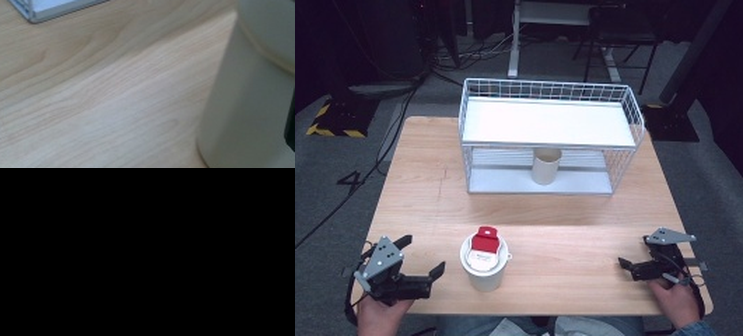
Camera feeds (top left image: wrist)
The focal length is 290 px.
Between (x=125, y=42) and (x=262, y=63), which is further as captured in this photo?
(x=125, y=42)

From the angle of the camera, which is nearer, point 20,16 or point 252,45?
point 252,45

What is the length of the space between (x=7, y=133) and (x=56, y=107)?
1.64 inches

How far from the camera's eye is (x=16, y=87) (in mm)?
239

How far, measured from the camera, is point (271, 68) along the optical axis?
5.47 inches

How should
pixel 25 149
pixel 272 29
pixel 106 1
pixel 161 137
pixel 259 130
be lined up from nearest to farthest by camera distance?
1. pixel 272 29
2. pixel 259 130
3. pixel 25 149
4. pixel 161 137
5. pixel 106 1

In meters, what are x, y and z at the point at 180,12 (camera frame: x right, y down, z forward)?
(0.039, -0.085, 0.359)

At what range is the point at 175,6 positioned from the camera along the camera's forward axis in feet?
1.21

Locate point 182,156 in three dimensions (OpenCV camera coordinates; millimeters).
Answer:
(25, 53, 218)

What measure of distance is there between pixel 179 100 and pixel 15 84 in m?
0.14

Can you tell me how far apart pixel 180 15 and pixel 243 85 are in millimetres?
213

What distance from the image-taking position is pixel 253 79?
150mm

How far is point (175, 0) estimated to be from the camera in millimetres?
378

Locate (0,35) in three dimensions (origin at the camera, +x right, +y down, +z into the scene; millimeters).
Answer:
(-147, -48, 282)

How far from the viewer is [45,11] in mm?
300

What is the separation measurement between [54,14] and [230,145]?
0.744 ft

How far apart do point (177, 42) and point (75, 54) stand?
109mm

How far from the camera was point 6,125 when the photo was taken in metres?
0.21

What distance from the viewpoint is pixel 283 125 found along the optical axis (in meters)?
0.15

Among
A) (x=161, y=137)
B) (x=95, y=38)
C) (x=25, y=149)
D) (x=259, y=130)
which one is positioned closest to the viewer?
(x=259, y=130)

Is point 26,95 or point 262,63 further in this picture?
point 26,95

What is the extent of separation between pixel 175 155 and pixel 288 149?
0.08 m

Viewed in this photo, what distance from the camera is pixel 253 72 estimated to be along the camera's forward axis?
5.83 inches
